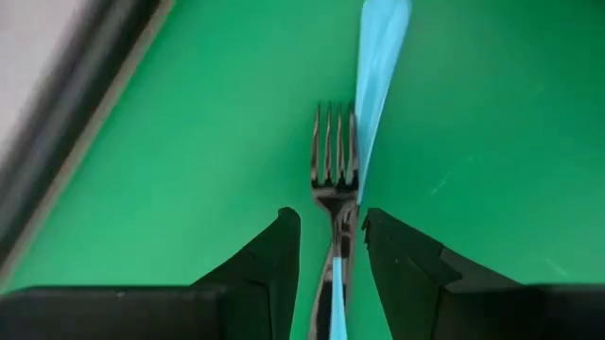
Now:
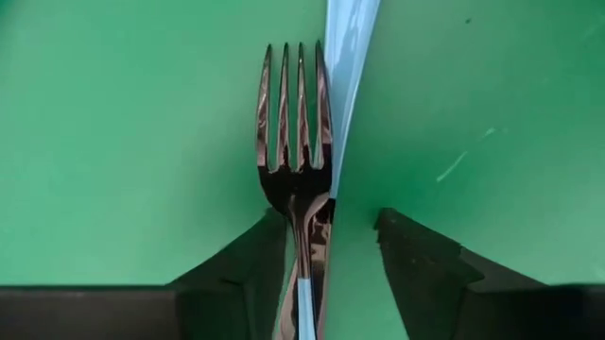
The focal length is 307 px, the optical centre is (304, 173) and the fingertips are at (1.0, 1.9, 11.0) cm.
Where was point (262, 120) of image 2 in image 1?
[315, 150]
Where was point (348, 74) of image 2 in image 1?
[370, 117]
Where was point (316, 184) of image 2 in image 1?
[348, 192]
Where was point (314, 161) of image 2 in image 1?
[347, 180]
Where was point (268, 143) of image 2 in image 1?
[318, 166]
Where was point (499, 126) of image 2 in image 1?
[476, 154]
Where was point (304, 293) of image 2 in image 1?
[337, 270]
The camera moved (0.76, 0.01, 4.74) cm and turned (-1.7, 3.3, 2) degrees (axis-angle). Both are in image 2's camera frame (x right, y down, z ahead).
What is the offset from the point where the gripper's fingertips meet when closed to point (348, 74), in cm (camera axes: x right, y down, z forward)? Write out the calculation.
In image 1: (370, 117)
Lens distortion: small
Without the rotation = (370, 117) rotated by (1.7, -3.3, -2) degrees = (350, 106)
Disparity in y = 106 - 74 = 32 px
Pixels from centre = 106 - 173 = -67 px
Depth = (focal length × move down - pixels from centre × move ahead) / disparity = (307 × 0.01 - (-67) × 4.74) / 32 = (3.07 - (-317.58)) / 32 = 320.65 / 32 = 10.0 cm
Right of the camera = (x - centre x) × depth / focal length = (348 - 304) × 10.0 / 307 = 1.4 cm
Down from the camera = (y - centre y) × depth / focal length = (74 - 173) × 10.0 / 307 = -3.2 cm
Offset = (right, down, depth) - fingertips = (1.4, -3.2, 10.0) - (1.0, 1.9, 11.0) = (0.4, -5.1, -1.0) cm
If I closed now, would that point be between the fingertips? no
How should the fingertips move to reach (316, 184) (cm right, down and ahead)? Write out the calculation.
In image 1: (348, 192)
Lens distortion: small, but the point shifts too little to triangulate reliably
Depth by eye ≈ 9.6 cm
Right of the camera = (x - centre x) × depth / focal length = (316 - 304) × 9.6 / 307 = 0.4 cm
Down from the camera = (y - centre y) × depth / focal length = (184 - 173) × 9.6 / 307 = 0.3 cm
Offset = (right, down, depth) - fingertips = (0.4, 0.3, 9.6) - (1.0, 1.9, 11.0) = (-0.6, -1.6, -1.4) cm
If I closed now, would that point be between the fingertips? no
